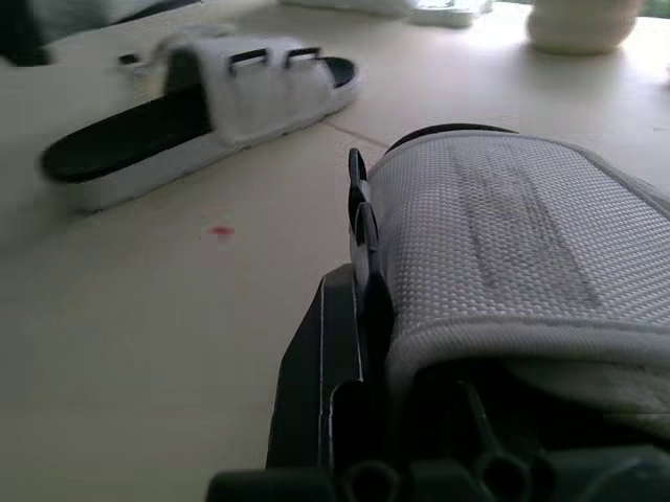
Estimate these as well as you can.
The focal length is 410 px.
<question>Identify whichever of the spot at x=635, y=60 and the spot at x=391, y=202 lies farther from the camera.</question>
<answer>spot at x=635, y=60</answer>
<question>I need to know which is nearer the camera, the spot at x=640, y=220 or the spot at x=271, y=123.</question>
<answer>spot at x=640, y=220</answer>
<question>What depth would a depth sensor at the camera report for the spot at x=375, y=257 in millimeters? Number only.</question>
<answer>72</answer>
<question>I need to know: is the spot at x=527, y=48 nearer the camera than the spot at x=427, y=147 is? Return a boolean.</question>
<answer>false</answer>
